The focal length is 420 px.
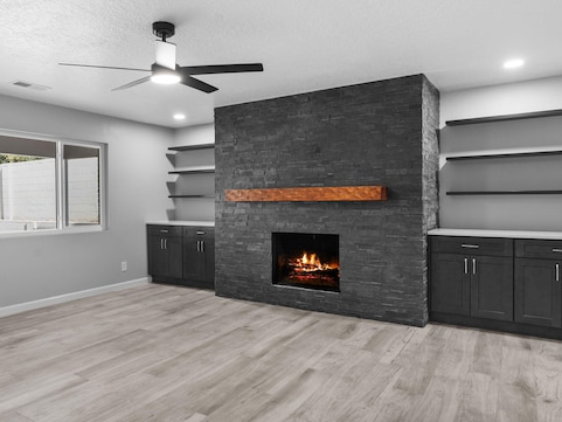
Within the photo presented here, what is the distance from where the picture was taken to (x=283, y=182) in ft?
16.4

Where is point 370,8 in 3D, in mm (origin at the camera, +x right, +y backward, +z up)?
(578, -2797, 1310)

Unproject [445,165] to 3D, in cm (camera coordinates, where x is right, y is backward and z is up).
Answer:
(180, -481, 50)

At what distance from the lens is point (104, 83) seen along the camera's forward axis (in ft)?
13.9

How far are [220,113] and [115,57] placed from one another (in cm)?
200

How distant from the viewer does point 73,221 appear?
5389mm

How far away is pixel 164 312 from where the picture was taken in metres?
4.64

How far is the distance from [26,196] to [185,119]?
2.40 metres

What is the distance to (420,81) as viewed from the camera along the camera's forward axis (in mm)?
4201

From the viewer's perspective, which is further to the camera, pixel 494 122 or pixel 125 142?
pixel 125 142

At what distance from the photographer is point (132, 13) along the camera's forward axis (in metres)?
2.71

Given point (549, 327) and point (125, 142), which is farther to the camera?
point (125, 142)

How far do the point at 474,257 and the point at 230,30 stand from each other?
9.97 feet

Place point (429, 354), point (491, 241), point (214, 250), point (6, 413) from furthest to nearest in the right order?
point (214, 250)
point (491, 241)
point (429, 354)
point (6, 413)

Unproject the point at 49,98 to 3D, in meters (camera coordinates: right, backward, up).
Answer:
(-2.69, -4.75, 1.31)

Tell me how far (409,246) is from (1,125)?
180 inches

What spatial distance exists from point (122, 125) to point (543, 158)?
5.20 metres

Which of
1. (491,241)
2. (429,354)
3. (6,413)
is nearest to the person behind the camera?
(6,413)

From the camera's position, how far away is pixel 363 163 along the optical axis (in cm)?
451

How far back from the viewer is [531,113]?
4309 mm

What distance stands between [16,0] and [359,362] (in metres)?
3.39

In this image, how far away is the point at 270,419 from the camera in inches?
95.3

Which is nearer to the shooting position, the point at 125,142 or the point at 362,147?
the point at 362,147
